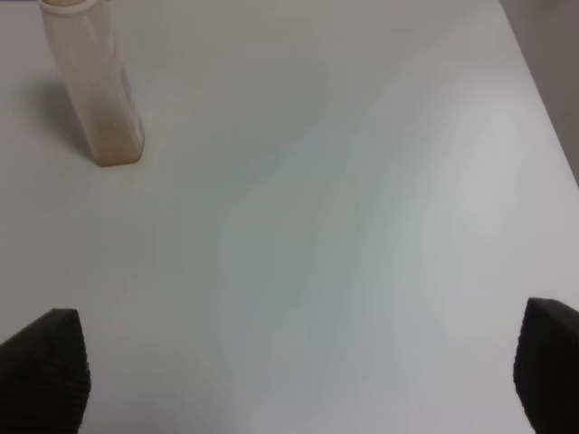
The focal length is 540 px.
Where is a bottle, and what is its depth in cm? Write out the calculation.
Pixel: (77, 24)
Endpoints: (66, 87), (124, 70)
Span in pixels = sqrt((124 - 66)^2 + (87 - 70)^2) = 60 px
Physical span ≈ 4.3 cm
Depth = focal length * physical span / span in pixels = 540 * 4.3 / 60 = 38.7 cm
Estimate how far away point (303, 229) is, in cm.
41.9
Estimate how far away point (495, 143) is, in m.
0.482
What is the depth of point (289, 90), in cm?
52.2
